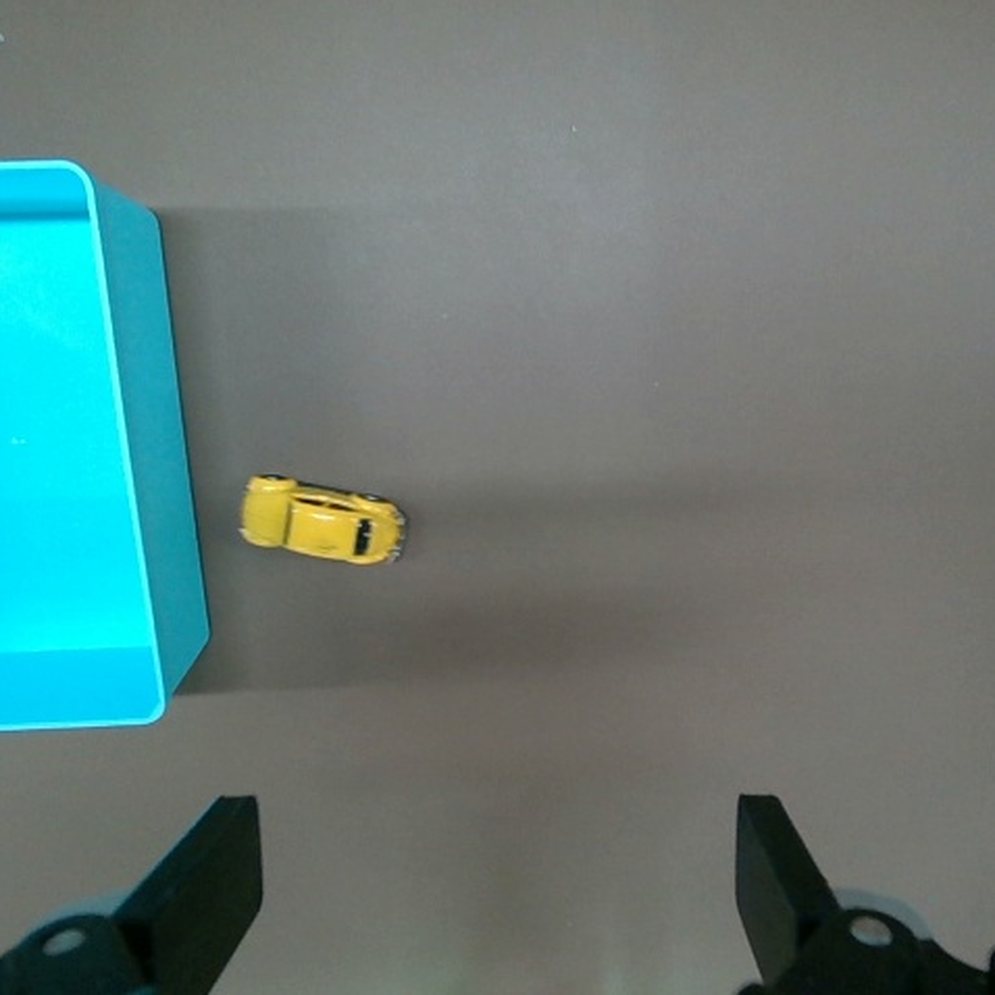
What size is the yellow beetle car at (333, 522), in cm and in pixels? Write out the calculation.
Real span ≈ 11.0 cm
Edge pixels: (242, 505), (405, 537)
Apparent span = √((405 − 242)² + (537 − 505)²) = 166 px
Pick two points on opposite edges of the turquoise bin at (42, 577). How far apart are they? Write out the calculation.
Real span ≈ 32.5 cm
Edge pixels: (43, 163), (43, 727)
Apparent span = 727 − 163 = 564 px
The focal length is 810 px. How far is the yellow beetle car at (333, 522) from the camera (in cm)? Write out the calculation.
Distance = focal length × real span ÷ apparent span = 810 × 11.0 ÷ 166 = 53.7 cm
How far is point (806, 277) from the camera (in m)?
0.538
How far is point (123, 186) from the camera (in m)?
0.509
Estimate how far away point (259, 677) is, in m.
0.588
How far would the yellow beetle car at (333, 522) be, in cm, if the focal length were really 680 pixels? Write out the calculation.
Distance = focal length × real span ÷ apparent span = 680 × 11.0 ÷ 166 = 45.1 cm
